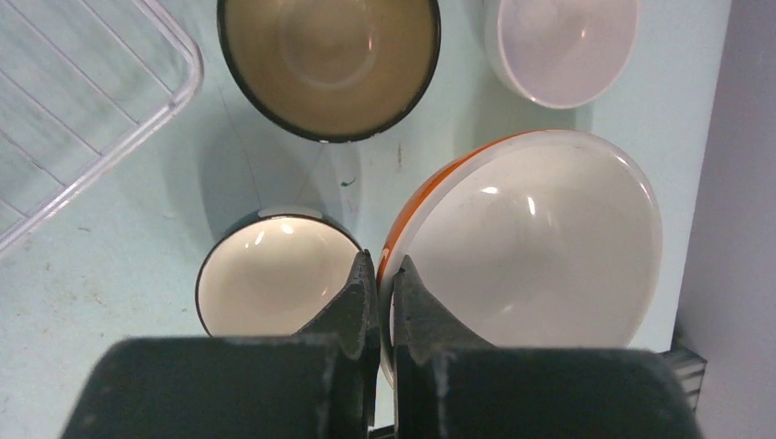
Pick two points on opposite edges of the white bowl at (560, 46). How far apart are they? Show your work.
Actual size ≈ 10.5 cm
Edges: (488, 54), (630, 54)
Apparent size = 630 - 488 = 142 px
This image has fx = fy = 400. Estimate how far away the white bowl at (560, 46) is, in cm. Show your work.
Depth = focal length · actual size / apparent size = 400 · 10.5 / 142 = 29.6 cm
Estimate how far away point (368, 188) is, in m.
0.319
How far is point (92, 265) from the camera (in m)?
0.284
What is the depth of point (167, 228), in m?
0.290
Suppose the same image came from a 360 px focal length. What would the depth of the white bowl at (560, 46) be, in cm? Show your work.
Depth = focal length · actual size / apparent size = 360 · 10.5 / 142 = 26.6 cm
